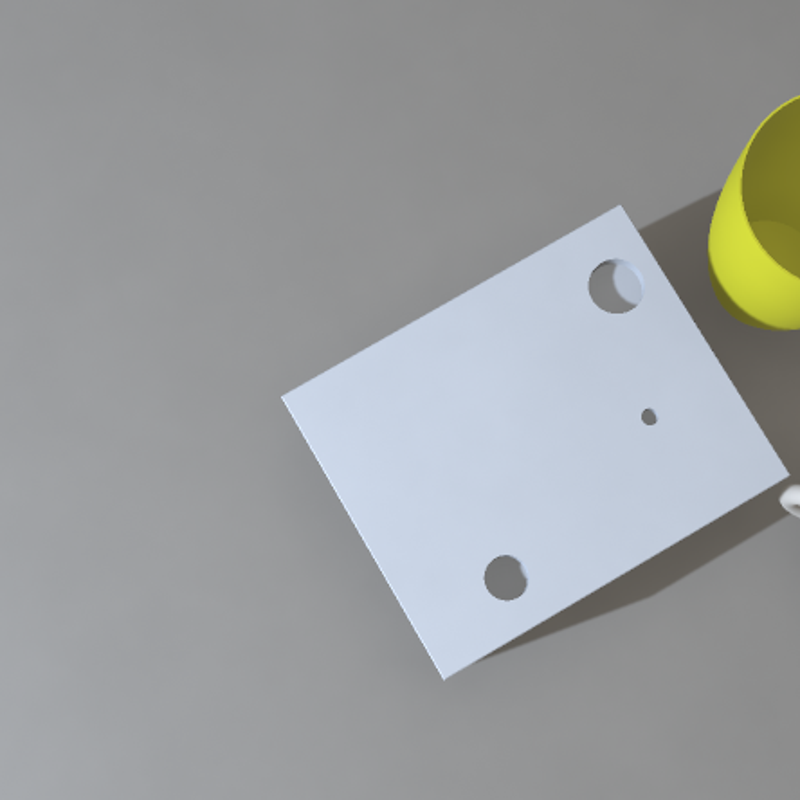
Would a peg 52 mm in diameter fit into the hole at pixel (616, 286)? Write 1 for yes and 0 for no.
0
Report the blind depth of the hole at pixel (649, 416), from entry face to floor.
about 6 mm
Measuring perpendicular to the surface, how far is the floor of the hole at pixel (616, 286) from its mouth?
about 8 mm
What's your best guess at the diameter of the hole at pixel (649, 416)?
about 8 mm
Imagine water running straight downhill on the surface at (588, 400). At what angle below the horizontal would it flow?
about 0 degrees
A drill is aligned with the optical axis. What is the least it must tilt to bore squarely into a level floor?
about 10 degrees
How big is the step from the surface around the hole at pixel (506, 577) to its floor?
about 11 mm
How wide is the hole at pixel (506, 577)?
about 20 mm
